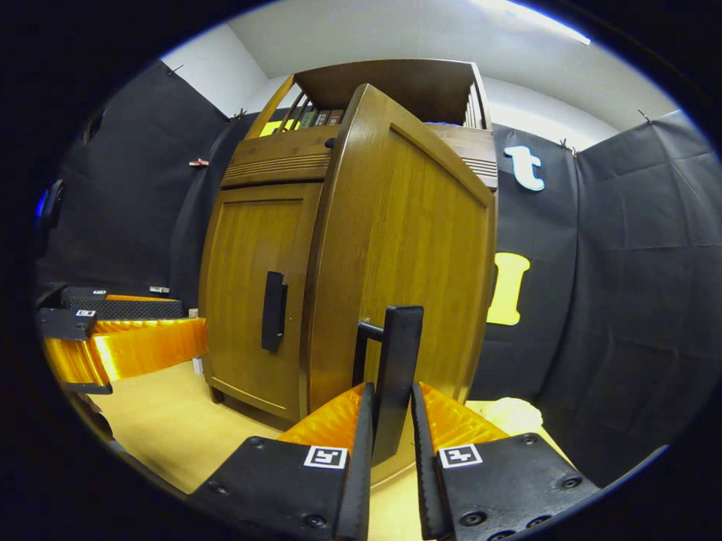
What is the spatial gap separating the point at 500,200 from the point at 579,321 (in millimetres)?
695

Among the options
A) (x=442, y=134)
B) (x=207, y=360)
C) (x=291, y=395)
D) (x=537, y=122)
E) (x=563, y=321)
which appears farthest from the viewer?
(x=537, y=122)

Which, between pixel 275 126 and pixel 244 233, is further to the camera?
pixel 275 126

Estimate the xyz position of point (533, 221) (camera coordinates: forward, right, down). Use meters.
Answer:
(0.827, 0.735, -0.251)

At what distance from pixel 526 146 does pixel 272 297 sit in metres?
1.318

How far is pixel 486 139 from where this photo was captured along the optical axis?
331 mm

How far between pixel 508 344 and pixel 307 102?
1411 mm

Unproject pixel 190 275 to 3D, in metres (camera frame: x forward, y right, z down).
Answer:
(0.938, -0.813, 0.019)

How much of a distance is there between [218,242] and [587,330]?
4.160 feet

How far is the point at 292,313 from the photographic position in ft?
1.313

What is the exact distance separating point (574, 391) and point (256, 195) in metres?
1.316

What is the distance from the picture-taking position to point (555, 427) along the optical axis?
0.578 metres

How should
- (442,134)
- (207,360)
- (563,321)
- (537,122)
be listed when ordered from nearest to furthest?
1. (442,134)
2. (207,360)
3. (563,321)
4. (537,122)

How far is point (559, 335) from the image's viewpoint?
2.536ft

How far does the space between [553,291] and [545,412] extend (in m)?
0.674

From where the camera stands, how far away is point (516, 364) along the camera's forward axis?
826mm

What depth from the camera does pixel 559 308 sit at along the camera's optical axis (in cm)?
78.1

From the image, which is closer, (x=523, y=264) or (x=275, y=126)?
(x=523, y=264)

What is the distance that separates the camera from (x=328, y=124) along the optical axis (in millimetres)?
705

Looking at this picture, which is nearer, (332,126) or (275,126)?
(332,126)

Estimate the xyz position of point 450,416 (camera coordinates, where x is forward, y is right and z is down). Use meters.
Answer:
(0.084, 0.038, 0.074)

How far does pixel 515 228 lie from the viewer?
2.780ft

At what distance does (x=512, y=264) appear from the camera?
0.848 meters
